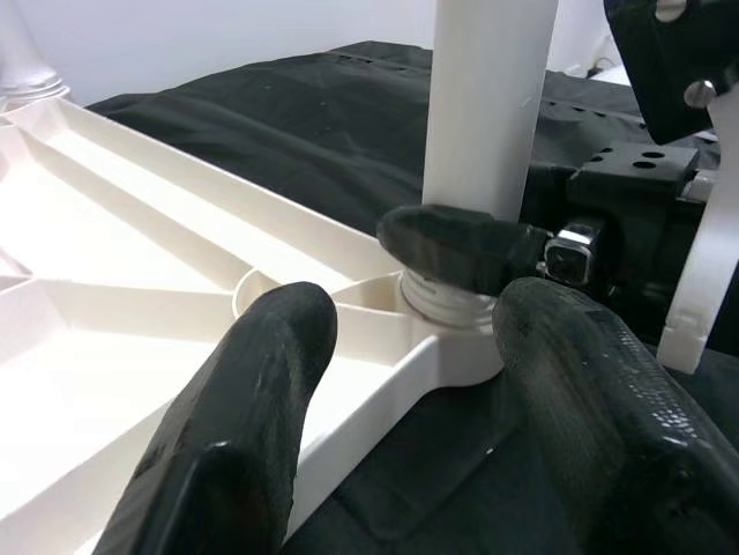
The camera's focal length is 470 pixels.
The estimated depth of the spot at pixel (375, 178) from the camera is 0.320 metres.
In camera coordinates, the spot at pixel (318, 157) has a depth of 0.345 metres.
The camera's distance to the spot at pixel (59, 443) comes out to 0.156 metres.
Measured from the camera, the closer of the spot at pixel (680, 226) and the spot at pixel (569, 436) is the spot at pixel (569, 436).
From the lens, the spot at pixel (624, 401) is about 0.059 metres away.
Seen from the camera, the spot at pixel (696, 115) lies at a depth of 0.117 metres.
